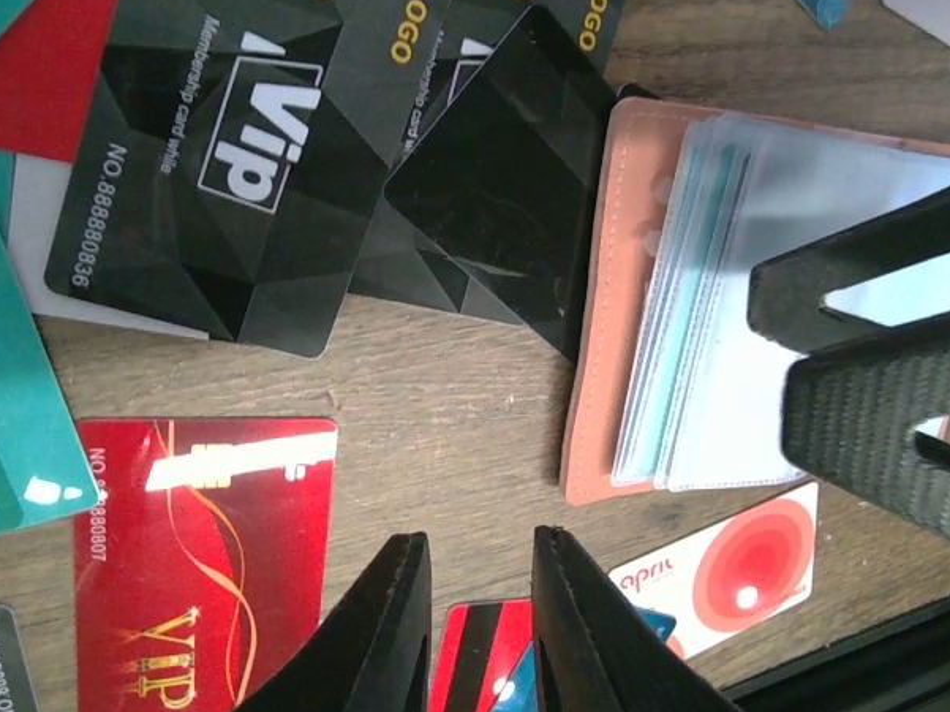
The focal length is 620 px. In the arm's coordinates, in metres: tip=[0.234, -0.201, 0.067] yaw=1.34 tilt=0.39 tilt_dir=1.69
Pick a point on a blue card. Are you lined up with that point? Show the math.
Blue card: pixel (27, 470)
Where the gripper would land: (391, 417)
Error right in the picture ~ -0.074 m
Error up in the picture ~ 0.001 m
Picture right, in the arm's axes = (cos(yaw), sin(yaw)) = (cos(1.34), sin(1.34)) = (0.229, 0.973)
Picture up, in the arm's axes = (-sin(yaw), cos(yaw)) = (-0.973, 0.229)
Move = error right * picture right + error up * picture up = -0.074 * (0.229, 0.973) + 0.001 * (-0.973, 0.229) = (-0.018, -0.072) m
Goal = tip + move = (0.234, -0.201) + (-0.018, -0.072) = (0.216, -0.273) m
Length of the move = sqrt((-0.018)**2 + (-0.072)**2) = 0.074 m
Lined up (within 0.02 m)? 0.074 >= 0.02, so no
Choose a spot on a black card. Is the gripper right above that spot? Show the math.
Black card: pixel (260, 83)
Where the gripper would land: (391, 417)
Error right in the picture ~ -0.022 m
Error up in the picture ~ 0.074 m
Picture right, in the arm's axes = (cos(yaw), sin(yaw)) = (cos(1.34), sin(1.34)) = (0.229, 0.973)
Picture up, in the arm's axes = (-sin(yaw), cos(yaw)) = (-0.973, 0.229)
Move = error right * picture right + error up * picture up = -0.022 * (0.229, 0.973) + 0.074 * (-0.973, 0.229) = (-0.077, -0.004) m
Goal = tip + move = (0.234, -0.201) + (-0.077, -0.004) = (0.157, -0.205) m
Length of the move = sqrt((-0.077)**2 + (-0.004)**2) = 0.077 m
Lined up (within 0.02 m)? 0.077 >= 0.02, so no
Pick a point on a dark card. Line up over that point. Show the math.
Dark card: pixel (498, 182)
Where the gripper would land: (391, 417)
Error right in the picture ~ 0.027 m
Error up in the picture ~ 0.054 m
Picture right, in the arm's axes = (cos(yaw), sin(yaw)) = (cos(1.34), sin(1.34)) = (0.229, 0.973)
Picture up, in the arm's axes = (-sin(yaw), cos(yaw)) = (-0.973, 0.229)
Move = error right * picture right + error up * picture up = 0.027 * (0.229, 0.973) + 0.054 * (-0.973, 0.229) = (-0.046, 0.039) m
Goal = tip + move = (0.234, -0.201) + (-0.046, 0.039) = (0.188, -0.162) m
Length of the move = sqrt((-0.046)**2 + 0.039**2) = 0.060 m
Lined up already (within 0.02 m)? 0.060 >= 0.02, so no
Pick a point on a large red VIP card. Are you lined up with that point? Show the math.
Large red VIP card: pixel (199, 549)
Where the gripper would land: (391, 417)
Error right in the picture ~ -0.046 m
Error up in the picture ~ -0.026 m
Picture right, in the arm's axes = (cos(yaw), sin(yaw)) = (cos(1.34), sin(1.34)) = (0.229, 0.973)
Picture up, in the arm's axes = (-sin(yaw), cos(yaw)) = (-0.973, 0.229)
Move = error right * picture right + error up * picture up = -0.046 * (0.229, 0.973) + (-0.026) * (-0.973, 0.229) = (0.015, -0.051) m
Goal = tip + move = (0.234, -0.201) + (0.015, -0.051) = (0.249, -0.252) m
Length of the move = sqrt(0.015**2 + (-0.051)**2) = 0.053 m
Lined up (within 0.02 m)? 0.053 >= 0.02, so no
